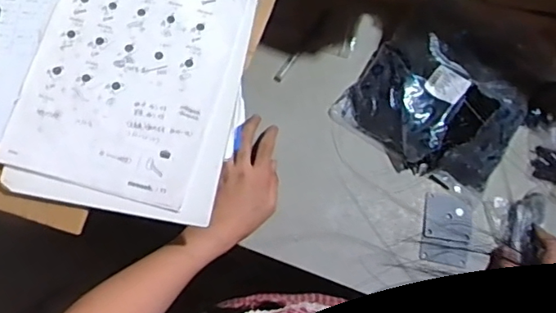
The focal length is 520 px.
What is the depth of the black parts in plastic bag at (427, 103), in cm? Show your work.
Edge pixels: (369, 59), (499, 163)
Real span ≈ 22.6 cm
Span in the image = √((499 − 369)² + (163 − 59)²) = 166 px
Distance from the camera = focal length × real span ÷ span in the image = 520 × 22.6 ÷ 166 = 70.8 cm
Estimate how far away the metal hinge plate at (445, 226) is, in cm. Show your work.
Edge pixels: (450, 195), (442, 264)
Real span ≈ 9.4 cm
Span in the image = √((450 − 442)² + (264 − 195)²) = 69 px
Distance from the camera = focal length × real span ÷ span in the image = 520 × 9.4 ÷ 69 = 70.8 cm
